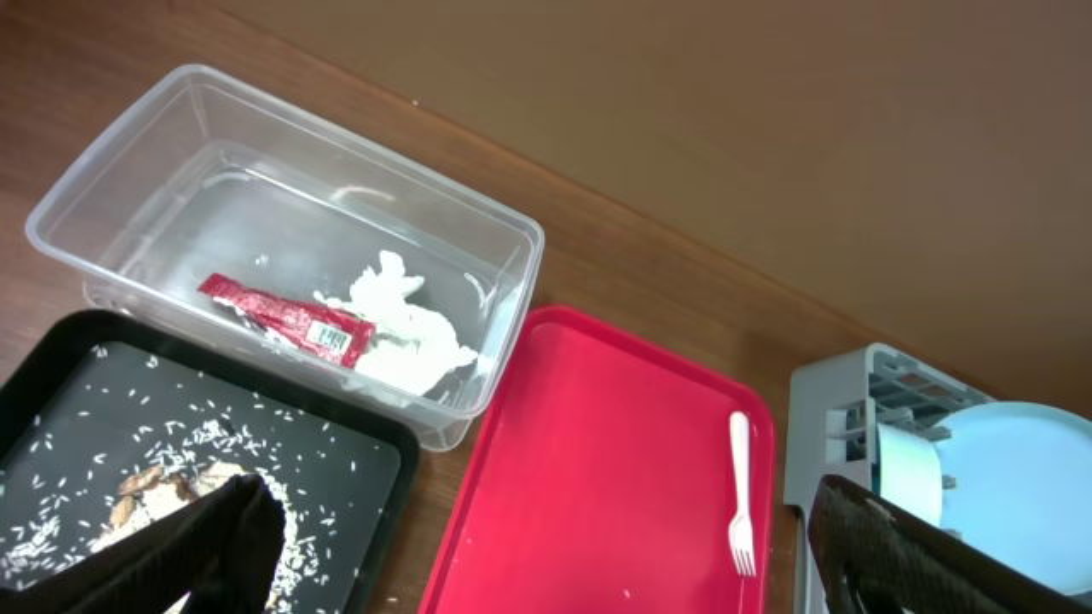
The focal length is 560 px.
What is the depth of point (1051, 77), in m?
0.433
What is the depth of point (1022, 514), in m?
0.521
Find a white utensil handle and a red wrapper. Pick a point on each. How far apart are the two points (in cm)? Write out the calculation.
White utensil handle: at (737, 423), depth ≈ 57.5 cm
Red wrapper: at (328, 331), depth ≈ 44.3 cm
Difference across the image ≈ 38.8 cm
Depth difference = 57.5 − 44.3 = 13.2 cm
Straight-line distance = √(difference across the image² + depth difference²) = √(38.8² + 13.2²) = 41.0 cm
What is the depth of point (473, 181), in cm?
59.7
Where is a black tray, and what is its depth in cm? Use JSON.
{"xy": [74, 393], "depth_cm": 39.8}
